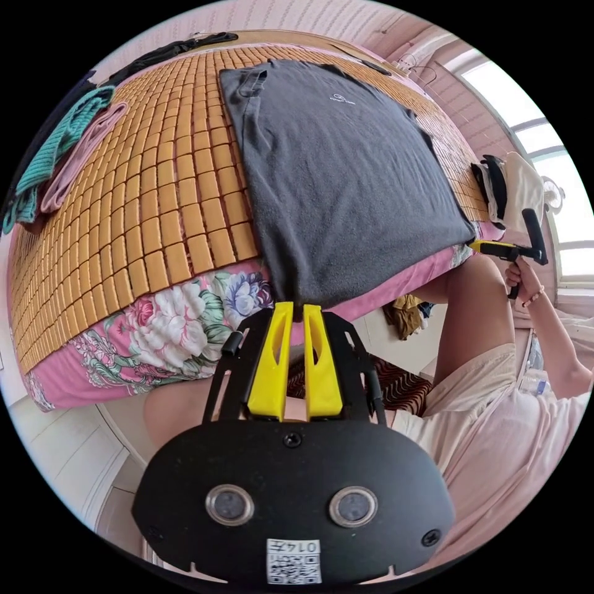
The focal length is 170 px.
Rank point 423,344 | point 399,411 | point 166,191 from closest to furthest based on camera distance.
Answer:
point 166,191 < point 399,411 < point 423,344

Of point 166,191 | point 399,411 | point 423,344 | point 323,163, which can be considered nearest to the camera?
point 166,191

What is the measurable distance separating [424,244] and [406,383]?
0.28 metres

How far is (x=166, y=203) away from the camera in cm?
13.3

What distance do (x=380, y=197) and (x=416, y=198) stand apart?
0.292 feet

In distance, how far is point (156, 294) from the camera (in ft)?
0.44

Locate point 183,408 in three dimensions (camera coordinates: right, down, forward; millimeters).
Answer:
(-126, 113, 141)

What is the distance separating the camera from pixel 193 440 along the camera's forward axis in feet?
0.13

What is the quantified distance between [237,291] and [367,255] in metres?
0.15

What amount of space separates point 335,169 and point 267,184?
93 millimetres

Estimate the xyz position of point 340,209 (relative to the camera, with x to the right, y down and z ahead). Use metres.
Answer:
(0.046, -0.108, 0.180)

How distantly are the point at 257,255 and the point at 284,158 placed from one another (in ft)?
0.42

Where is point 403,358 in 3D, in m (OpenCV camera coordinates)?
(0.596, 0.321, 0.874)

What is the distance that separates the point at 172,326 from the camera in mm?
140

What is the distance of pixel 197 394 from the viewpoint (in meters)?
0.16

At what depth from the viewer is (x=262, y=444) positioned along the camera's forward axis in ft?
0.14

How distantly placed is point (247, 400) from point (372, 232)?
8.36 inches

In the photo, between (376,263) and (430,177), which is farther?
(430,177)

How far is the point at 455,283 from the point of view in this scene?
13.54 inches

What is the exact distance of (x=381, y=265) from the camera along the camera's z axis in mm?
196

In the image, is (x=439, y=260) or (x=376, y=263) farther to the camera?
(x=439, y=260)

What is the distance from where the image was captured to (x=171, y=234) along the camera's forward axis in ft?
0.45

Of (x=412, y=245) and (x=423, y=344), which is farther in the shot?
(x=423, y=344)
